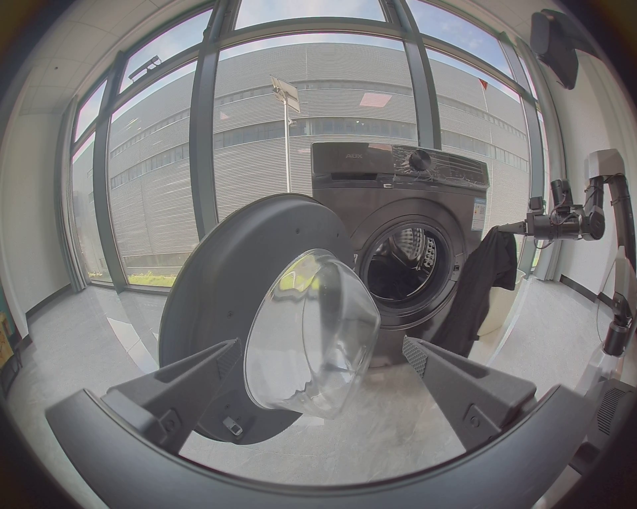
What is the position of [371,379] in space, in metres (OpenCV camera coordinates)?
(0.221, 0.525, 0.600)

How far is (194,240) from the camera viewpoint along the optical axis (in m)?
1.077

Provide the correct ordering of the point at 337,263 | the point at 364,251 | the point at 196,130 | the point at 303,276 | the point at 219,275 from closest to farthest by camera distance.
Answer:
the point at 219,275 < the point at 303,276 < the point at 337,263 < the point at 364,251 < the point at 196,130

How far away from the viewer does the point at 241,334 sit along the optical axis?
0.545ft

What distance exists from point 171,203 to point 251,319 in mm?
1358

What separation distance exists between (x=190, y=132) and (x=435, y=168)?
4.364 ft

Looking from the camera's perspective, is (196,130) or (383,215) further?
(196,130)

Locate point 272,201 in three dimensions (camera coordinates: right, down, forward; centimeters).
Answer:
(-5.4, -6.2, 19.6)

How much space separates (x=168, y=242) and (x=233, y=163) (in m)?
0.804

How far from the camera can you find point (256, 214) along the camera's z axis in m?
0.175

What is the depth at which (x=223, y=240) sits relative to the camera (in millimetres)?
148

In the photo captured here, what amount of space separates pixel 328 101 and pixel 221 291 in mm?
1248

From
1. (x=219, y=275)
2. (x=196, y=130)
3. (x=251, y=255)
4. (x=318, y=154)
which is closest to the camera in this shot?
(x=219, y=275)

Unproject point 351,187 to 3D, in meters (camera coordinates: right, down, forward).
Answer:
(0.087, -0.175, 0.430)

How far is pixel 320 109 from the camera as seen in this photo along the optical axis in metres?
0.884

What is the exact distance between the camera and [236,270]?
15.5 centimetres

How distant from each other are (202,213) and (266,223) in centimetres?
108.5

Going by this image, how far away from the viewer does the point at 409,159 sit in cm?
39.9

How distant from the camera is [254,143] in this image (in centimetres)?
96.6

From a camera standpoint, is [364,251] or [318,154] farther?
[364,251]

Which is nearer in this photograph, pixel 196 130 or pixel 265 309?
pixel 265 309

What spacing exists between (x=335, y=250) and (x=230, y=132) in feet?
3.903

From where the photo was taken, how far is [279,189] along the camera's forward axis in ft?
3.471
